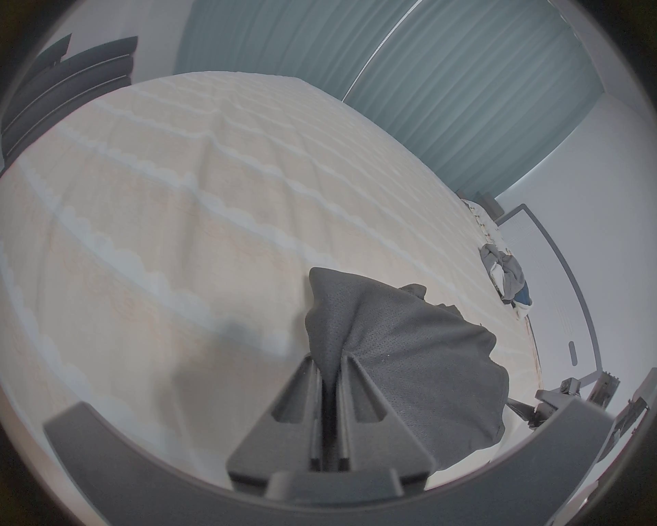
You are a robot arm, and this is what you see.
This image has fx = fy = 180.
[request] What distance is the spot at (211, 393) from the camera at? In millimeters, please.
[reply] 69
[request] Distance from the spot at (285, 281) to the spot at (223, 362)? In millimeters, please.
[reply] 67
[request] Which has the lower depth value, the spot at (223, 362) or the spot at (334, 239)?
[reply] spot at (223, 362)
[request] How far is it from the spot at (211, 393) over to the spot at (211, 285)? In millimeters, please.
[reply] 62
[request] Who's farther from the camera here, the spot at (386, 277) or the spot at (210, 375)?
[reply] spot at (386, 277)
